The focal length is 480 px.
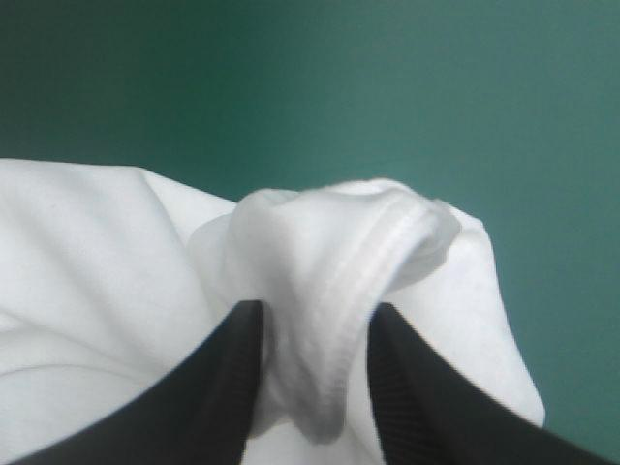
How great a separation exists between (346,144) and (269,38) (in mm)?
66

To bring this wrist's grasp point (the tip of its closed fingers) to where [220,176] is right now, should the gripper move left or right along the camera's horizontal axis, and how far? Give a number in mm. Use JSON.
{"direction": "left", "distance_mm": 44}

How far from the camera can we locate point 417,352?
9.3 cm

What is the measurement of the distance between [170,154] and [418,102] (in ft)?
0.397

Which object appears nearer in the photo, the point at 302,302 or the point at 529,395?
the point at 302,302

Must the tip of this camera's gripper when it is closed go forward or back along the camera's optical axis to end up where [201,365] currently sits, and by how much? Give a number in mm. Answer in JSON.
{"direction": "back", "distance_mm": 36}

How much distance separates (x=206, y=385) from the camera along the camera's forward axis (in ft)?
0.263

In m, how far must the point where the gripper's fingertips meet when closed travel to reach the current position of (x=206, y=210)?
0.107

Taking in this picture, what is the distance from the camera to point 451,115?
0.215m

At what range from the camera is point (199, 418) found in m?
0.070

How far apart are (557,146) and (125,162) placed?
200 millimetres

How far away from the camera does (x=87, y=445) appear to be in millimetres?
62

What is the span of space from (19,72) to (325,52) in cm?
16.2

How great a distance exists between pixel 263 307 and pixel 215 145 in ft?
0.395

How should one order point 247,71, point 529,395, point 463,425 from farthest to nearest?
point 247,71, point 529,395, point 463,425

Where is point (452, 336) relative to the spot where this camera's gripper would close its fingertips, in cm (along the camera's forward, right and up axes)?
(6.5, 5.5, -1.7)

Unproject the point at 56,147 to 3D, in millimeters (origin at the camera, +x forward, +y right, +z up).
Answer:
(246, -128, 31)

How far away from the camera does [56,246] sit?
0.192m

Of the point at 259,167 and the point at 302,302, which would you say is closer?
the point at 302,302

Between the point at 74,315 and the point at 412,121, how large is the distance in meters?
0.165

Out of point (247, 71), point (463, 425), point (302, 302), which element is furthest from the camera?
point (247, 71)

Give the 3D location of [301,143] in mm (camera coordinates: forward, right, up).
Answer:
(225, -3, 31)

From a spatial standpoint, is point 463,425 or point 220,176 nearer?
point 463,425

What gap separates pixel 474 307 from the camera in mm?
192

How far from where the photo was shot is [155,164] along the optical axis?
0.236 meters

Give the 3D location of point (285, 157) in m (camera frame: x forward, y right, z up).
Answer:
(0.226, -0.011, 0.025)

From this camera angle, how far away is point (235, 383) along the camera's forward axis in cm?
9.0
